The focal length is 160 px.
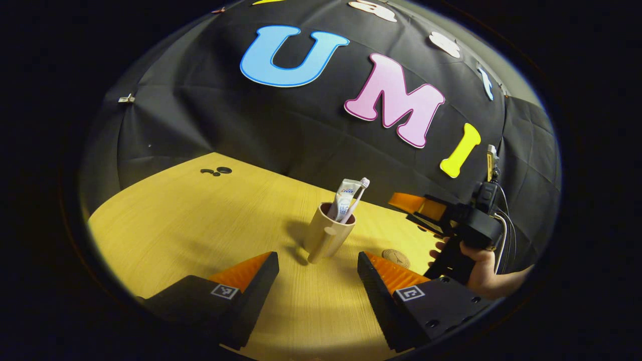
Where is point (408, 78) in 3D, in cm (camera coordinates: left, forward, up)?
(-30.5, 37.9, 42.4)

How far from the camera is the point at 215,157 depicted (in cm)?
49.7

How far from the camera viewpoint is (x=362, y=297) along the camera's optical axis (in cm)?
20.1

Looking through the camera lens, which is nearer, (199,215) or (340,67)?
(199,215)

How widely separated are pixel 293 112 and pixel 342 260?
1.567 ft

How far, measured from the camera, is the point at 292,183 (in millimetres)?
552

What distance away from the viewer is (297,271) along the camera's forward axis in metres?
0.23

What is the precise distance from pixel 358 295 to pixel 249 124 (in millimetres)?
591

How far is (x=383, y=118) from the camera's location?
465mm

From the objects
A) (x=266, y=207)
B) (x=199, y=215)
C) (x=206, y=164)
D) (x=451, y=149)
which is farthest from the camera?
(x=451, y=149)

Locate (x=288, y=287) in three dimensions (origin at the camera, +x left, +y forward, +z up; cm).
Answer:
(4.7, 18.8, -16.9)

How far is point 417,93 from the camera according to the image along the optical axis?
0.41 metres

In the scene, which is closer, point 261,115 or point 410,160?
point 261,115

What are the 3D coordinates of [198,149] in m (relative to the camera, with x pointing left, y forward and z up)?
(0.459, 0.465, 0.152)

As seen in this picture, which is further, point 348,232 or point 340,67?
point 340,67

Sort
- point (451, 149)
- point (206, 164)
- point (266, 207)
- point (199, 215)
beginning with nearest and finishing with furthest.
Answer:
point (199, 215) → point (266, 207) → point (206, 164) → point (451, 149)

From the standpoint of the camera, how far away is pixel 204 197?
29.3cm

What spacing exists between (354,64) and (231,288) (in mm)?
605

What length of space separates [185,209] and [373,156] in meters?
0.58

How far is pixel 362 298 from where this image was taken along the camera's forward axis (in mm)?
199

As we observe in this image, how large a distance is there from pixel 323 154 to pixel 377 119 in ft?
0.76

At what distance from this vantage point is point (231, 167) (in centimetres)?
48.3

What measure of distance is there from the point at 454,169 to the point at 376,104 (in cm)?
53.3
